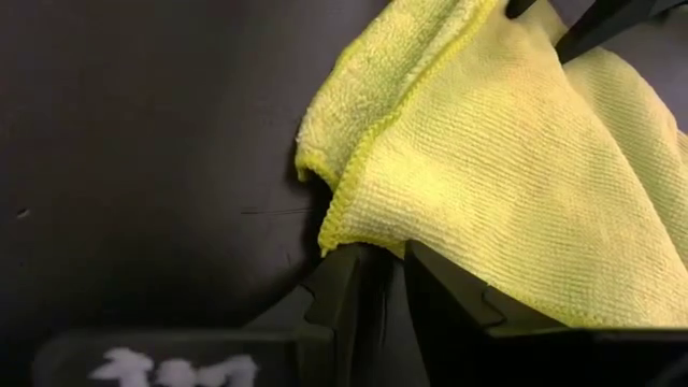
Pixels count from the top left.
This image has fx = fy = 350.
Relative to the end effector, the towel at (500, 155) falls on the right.
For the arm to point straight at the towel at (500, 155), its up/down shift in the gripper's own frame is 23 millimetres up.
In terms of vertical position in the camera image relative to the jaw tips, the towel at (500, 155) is further up.
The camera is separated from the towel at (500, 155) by 133 millimetres.
